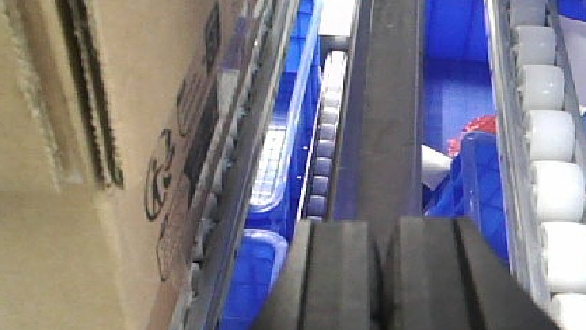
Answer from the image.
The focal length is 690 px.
1. How far does the white rollers lie from the point of view of this shot? I need it in centimeters.
Along the camera's viewing axis, the white rollers is 37.3 centimeters out.
2. Do you know how wide the white rollers is? I need it in centimeters.
The real width of the white rollers is roughly 2.4 centimeters.
